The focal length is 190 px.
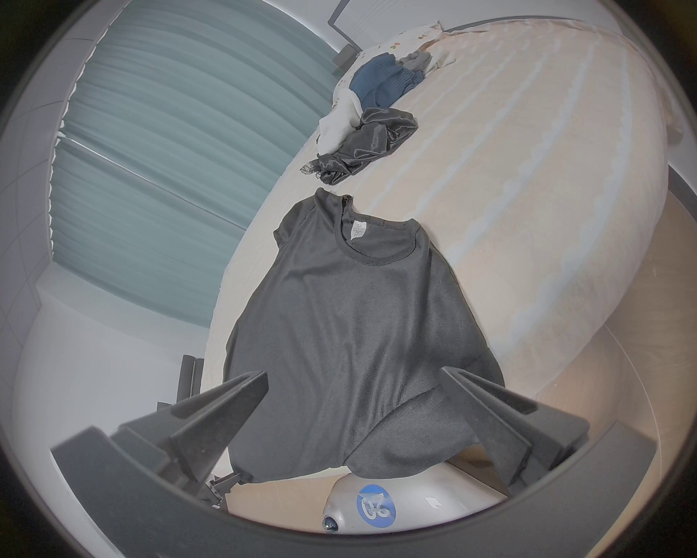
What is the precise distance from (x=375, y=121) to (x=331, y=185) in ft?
0.551

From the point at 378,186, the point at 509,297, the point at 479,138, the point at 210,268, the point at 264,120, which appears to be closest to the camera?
the point at 509,297

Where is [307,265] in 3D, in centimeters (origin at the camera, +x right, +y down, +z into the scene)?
(-7.1, -2.4, 32.5)

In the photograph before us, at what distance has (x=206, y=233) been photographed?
1512mm

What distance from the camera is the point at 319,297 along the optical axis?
265 millimetres

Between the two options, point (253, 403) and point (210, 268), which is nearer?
point (253, 403)

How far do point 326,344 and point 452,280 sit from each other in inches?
6.09

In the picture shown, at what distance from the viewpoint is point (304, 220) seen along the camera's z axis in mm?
401

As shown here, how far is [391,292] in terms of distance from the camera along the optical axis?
0.177 m

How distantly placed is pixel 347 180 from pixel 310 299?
251 millimetres

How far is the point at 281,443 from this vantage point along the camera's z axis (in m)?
0.208

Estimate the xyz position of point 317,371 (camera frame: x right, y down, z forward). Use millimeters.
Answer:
(-37, 110, 210)

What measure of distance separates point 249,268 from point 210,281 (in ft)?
5.440

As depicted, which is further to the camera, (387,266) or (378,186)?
(378,186)

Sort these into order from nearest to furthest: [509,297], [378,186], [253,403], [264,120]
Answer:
1. [253,403]
2. [509,297]
3. [378,186]
4. [264,120]

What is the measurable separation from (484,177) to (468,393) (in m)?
0.192

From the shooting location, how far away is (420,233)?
17.4 cm

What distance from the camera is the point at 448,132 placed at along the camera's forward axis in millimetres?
202

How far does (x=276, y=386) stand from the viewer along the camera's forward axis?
0.261 meters

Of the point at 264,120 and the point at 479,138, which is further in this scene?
the point at 264,120

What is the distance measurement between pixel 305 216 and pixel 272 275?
0.159 metres

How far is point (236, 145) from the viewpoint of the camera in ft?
3.794

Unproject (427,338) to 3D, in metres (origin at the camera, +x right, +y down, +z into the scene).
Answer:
(0.061, 0.046, 0.134)
